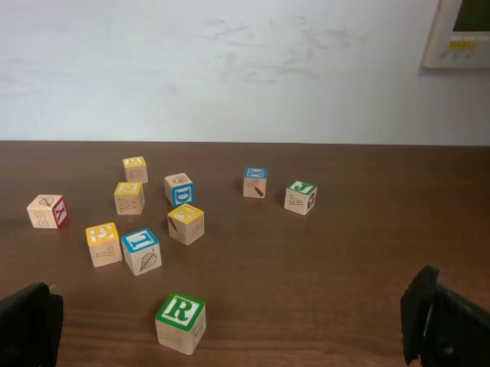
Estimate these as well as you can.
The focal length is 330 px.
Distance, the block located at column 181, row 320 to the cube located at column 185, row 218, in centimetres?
Just about 13.1cm.
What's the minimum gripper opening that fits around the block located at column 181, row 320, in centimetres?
3.9cm or so.
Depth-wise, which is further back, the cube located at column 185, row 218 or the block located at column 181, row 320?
The cube is more distant.
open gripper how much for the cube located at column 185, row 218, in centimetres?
About 3.9cm, judging by the image.
